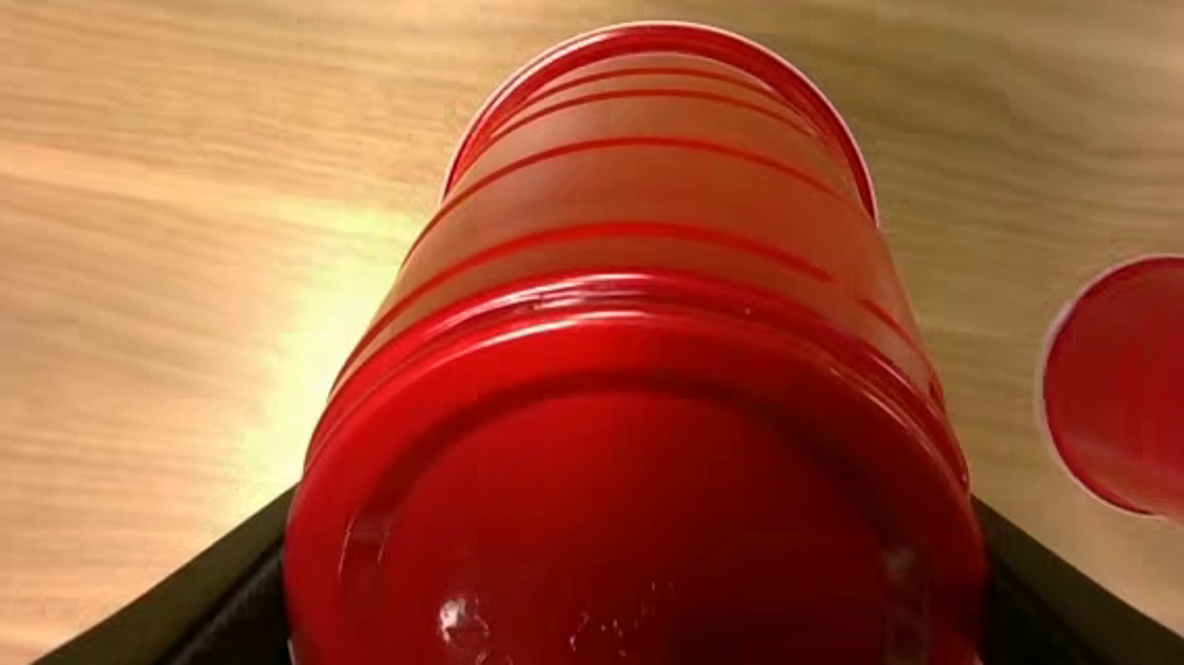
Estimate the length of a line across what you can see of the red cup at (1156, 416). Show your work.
Real size ≈ 9.0 cm
Opposite edges: (1156, 256), (1156, 514)
Size in the image = 514 - 256 = 258 px
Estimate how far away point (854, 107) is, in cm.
28.9
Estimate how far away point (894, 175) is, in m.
0.290
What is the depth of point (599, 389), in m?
0.067
